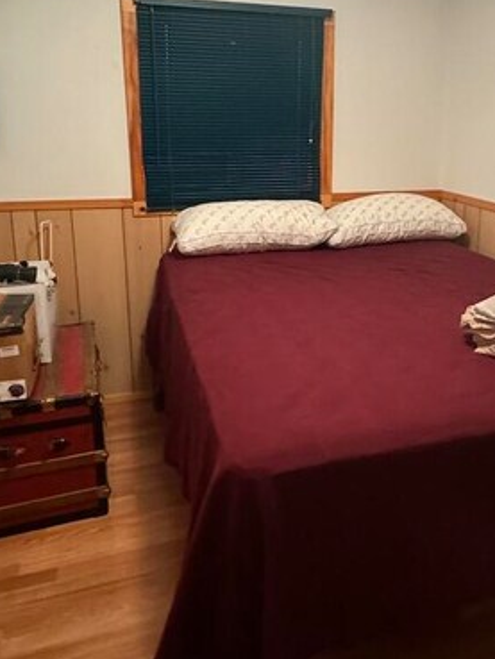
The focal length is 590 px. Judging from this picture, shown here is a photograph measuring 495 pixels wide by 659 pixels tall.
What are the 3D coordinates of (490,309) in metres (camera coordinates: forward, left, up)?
(1.64, -0.72, 0.06)

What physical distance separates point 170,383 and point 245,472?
3.51 feet

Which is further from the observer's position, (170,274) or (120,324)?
(120,324)

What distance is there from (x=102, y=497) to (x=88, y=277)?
1.12 m

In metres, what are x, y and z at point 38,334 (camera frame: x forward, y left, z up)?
(2.31, 0.73, 0.01)

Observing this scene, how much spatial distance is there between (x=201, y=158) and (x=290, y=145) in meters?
0.47

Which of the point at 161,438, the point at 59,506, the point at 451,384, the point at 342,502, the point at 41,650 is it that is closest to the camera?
the point at 342,502

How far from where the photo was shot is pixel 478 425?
1.28 m

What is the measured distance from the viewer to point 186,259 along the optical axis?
2.69m

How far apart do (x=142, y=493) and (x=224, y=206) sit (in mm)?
1282

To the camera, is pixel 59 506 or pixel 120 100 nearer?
pixel 59 506

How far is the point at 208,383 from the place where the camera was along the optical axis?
1547 millimetres

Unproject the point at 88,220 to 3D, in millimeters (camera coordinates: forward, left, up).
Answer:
(2917, 730, 547)

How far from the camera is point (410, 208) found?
287 centimetres

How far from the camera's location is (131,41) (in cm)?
270

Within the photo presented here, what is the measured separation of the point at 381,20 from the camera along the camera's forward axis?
289 centimetres

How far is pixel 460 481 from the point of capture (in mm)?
1278

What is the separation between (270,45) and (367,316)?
1.68m

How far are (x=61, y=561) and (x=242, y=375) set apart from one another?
1.02 meters

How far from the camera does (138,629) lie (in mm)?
1862

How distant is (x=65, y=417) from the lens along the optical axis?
7.30 feet

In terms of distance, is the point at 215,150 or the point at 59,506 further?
the point at 215,150

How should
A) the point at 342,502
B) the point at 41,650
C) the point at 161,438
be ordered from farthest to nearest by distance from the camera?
the point at 161,438, the point at 41,650, the point at 342,502
